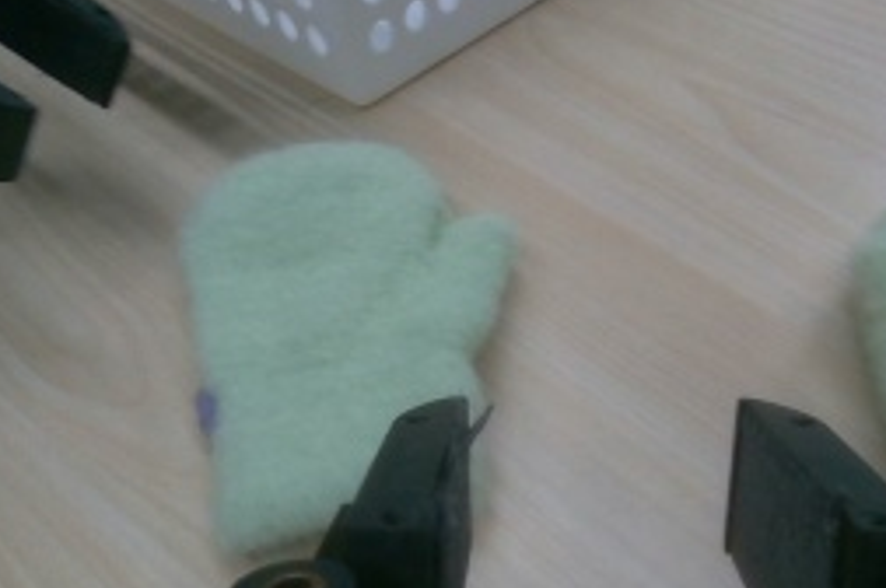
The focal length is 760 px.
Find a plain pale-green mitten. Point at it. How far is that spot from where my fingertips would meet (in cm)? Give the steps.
Where the fingertips would meet: at (591, 450), depth ≈ 11.2 cm
Plain pale-green mitten: at (316, 316), depth ≈ 17.5 cm
Forward = object depth − fingertip depth = 17.5 − 11.2 = 6.3 cm
Right of the fingertips ≈ -5.8 cm
Down from the fingertips ≈ -2.7 cm
Total distance = √(forward² + right² + down²) = √(6.3² + (-5.8)² + (-2.7)²) = 9.0 cm
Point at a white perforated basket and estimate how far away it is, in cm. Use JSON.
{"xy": [369, 29], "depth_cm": 23.4}
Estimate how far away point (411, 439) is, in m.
0.091
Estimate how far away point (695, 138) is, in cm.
23.9
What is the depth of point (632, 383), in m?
0.186
